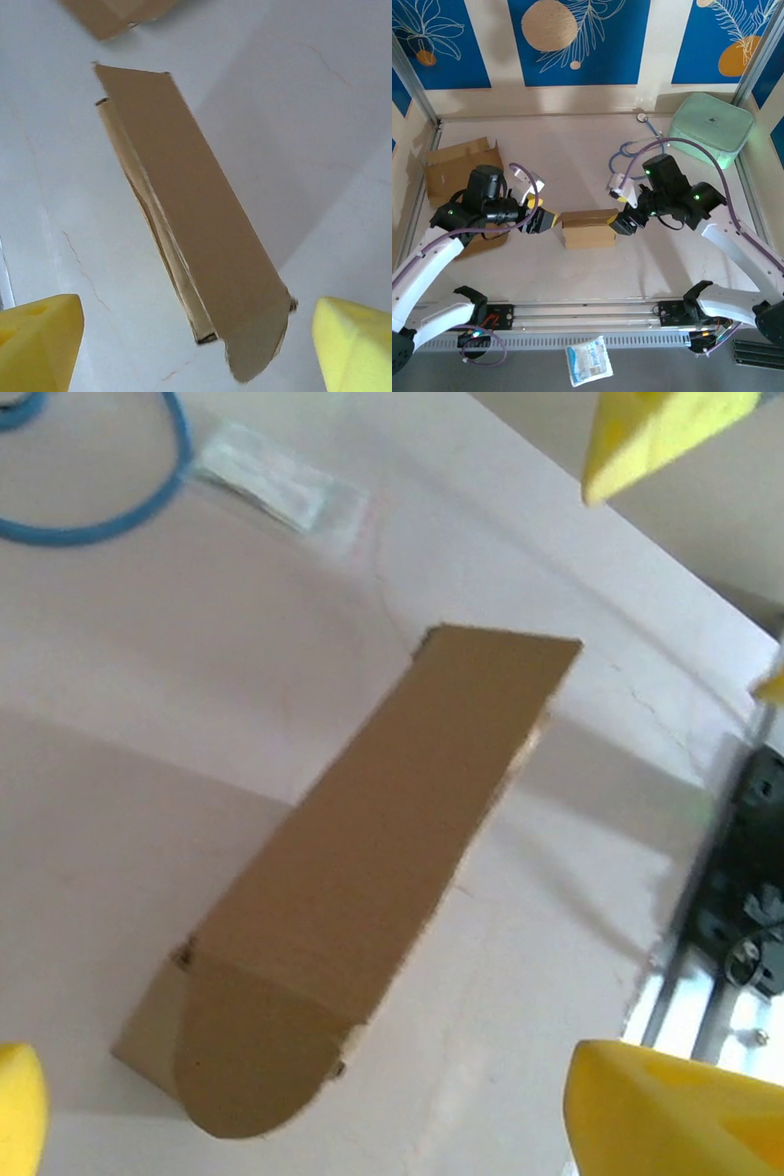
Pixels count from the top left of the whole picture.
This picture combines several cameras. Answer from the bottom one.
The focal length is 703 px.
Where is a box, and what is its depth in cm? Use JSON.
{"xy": [382, 874], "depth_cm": 16.9}
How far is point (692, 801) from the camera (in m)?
0.482
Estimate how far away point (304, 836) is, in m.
0.183
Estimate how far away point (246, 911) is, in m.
0.170
